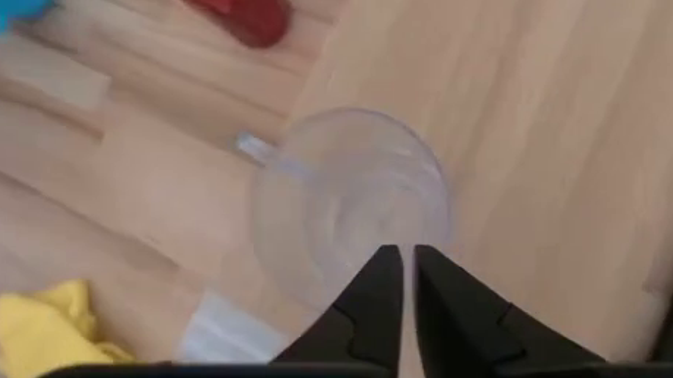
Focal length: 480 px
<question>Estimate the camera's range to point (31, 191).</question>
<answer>50.2 cm</answer>
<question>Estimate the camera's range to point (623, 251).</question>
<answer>21.5 cm</answer>
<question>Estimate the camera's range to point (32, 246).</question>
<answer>49.0 cm</answer>
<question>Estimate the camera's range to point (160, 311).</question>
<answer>43.9 cm</answer>
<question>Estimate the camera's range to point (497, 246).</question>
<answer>23.1 cm</answer>
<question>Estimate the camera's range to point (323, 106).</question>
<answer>26.3 cm</answer>
